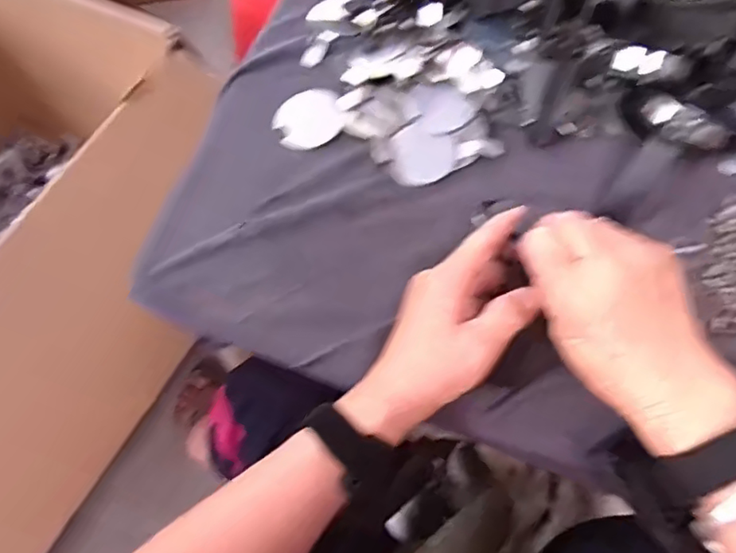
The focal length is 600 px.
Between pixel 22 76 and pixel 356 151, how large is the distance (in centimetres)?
90.0

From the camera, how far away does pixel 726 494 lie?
286 millimetres

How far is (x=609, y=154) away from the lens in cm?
48.6

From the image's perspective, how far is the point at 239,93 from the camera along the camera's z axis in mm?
519

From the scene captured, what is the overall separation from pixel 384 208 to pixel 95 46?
101.5 cm

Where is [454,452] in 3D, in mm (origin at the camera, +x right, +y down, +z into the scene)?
(117, 239, 816)

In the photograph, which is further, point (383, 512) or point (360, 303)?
point (360, 303)

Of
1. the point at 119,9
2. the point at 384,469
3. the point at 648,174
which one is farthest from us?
the point at 119,9

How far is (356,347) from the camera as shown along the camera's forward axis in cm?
41.4

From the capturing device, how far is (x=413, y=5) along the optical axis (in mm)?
546

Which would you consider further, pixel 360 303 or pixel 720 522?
pixel 360 303

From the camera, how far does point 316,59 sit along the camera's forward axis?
21.12 inches

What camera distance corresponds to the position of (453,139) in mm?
481

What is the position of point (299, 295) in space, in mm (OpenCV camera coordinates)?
(-50, 14, 435)

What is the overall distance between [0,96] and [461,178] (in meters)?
0.963

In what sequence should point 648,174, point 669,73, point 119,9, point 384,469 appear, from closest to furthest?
point 384,469, point 648,174, point 669,73, point 119,9

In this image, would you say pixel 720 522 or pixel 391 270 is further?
pixel 391 270

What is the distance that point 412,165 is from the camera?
477 millimetres

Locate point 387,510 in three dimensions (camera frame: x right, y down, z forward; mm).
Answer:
(13, 151, 390)

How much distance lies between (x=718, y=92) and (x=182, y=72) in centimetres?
56.2

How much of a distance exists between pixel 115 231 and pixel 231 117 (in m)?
0.287

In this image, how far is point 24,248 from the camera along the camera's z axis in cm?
61.9

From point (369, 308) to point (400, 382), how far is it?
0.089m
